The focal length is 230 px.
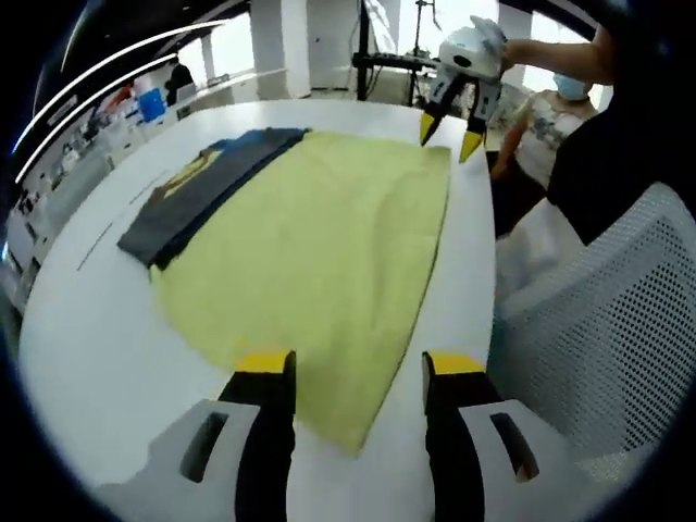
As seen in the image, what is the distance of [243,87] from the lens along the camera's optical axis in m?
2.133

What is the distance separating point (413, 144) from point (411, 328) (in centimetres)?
29.7

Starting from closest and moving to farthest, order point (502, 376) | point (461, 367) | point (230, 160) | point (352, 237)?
point (461, 367) < point (502, 376) < point (352, 237) < point (230, 160)

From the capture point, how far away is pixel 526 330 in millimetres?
130

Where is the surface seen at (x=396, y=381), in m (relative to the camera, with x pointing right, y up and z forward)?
(0.024, -0.077, 0.126)

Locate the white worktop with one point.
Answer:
(98, 326)

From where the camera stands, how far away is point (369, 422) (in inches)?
4.25

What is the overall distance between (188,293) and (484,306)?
244 mm

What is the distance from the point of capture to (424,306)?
15.9cm

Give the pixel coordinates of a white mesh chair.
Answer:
(593,326)

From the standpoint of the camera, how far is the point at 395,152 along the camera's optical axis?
1.004 ft

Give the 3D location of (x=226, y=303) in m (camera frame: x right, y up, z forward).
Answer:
(-0.101, -0.037, 0.155)

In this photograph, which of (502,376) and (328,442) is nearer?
(328,442)

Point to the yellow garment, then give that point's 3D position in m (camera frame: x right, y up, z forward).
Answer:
[326,234], at (-0.027, 0.019, 0.201)

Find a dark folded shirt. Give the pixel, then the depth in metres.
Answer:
(201, 190), 0.250 metres

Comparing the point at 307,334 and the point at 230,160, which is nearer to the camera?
the point at 307,334

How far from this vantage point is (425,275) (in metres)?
0.174

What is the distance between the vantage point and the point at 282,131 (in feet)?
1.171

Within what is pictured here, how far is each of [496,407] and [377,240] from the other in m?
0.157

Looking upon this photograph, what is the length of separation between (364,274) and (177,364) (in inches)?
6.57

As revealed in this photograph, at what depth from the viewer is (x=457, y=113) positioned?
1.708m
